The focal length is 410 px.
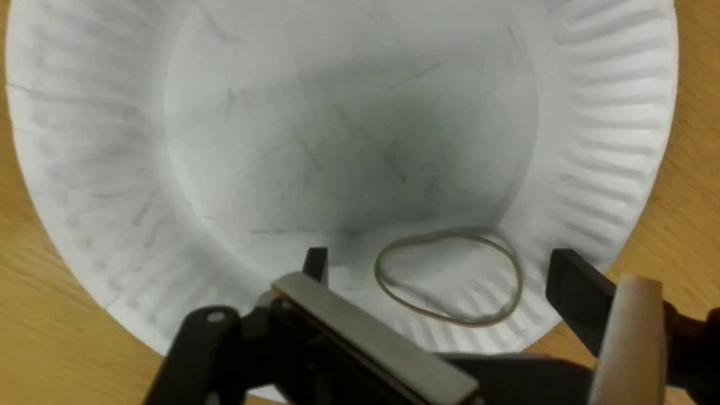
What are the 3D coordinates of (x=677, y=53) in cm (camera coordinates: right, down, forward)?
(10.7, -5.1, 14.0)

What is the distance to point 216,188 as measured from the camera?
0.535ft

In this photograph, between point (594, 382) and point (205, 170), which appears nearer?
point (594, 382)

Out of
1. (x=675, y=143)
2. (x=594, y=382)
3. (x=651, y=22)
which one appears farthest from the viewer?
(x=675, y=143)

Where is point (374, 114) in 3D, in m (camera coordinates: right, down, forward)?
(0.005, -0.035, 0.158)

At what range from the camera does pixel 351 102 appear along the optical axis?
0.16 metres

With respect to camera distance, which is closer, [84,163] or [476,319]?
[84,163]

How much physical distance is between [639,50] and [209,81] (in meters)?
0.15

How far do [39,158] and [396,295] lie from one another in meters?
0.14

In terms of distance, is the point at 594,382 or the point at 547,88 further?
the point at 547,88

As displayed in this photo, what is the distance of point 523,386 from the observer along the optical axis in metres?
0.09

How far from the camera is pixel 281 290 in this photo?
0.372ft

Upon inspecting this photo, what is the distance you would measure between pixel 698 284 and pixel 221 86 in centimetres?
21.8

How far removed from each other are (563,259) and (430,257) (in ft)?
0.17

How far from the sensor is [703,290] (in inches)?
7.28

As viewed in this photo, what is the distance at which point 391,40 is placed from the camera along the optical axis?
150mm

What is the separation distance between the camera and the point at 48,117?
0.14 m

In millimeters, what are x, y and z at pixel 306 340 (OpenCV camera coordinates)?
(-13, 32, 97)

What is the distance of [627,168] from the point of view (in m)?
0.15

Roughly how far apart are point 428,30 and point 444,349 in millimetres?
129

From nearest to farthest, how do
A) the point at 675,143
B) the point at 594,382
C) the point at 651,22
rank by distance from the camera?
the point at 594,382, the point at 651,22, the point at 675,143

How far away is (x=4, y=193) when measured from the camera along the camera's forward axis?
0.17m
